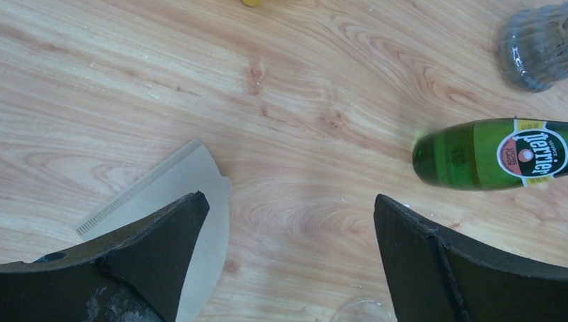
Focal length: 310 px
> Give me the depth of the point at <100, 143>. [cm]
About 23.7cm from the camera.
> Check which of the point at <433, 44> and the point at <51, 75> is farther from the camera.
The point at <433, 44>, it's more distant.
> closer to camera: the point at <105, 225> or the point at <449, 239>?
The point at <449, 239> sits closer.
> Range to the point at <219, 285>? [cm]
I'd estimate 26.0cm.
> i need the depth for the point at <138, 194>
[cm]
Roughly 24.3cm.
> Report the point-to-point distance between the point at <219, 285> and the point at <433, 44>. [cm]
Straight line: 35.4cm.
